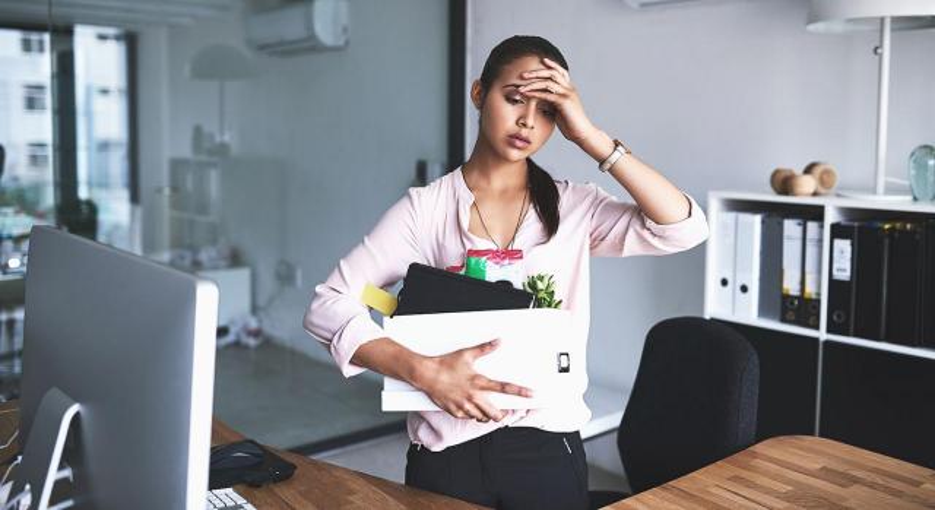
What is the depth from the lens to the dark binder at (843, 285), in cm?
264.3
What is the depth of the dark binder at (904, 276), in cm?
251.0
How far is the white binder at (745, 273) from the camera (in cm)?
288.5
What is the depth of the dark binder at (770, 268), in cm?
284.6
